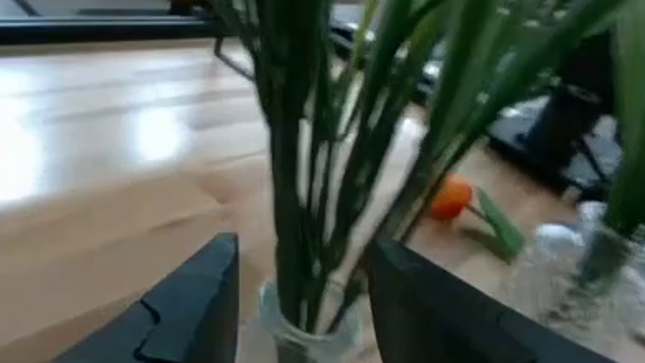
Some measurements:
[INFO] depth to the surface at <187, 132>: 0.44 m
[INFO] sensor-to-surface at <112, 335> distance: 0.06 m
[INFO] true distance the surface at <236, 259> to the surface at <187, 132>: 0.37 m
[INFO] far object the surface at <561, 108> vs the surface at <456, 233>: the surface at <561, 108>
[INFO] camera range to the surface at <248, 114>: 0.51 m
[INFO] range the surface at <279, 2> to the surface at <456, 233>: 0.38 m
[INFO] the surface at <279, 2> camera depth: 0.10 m
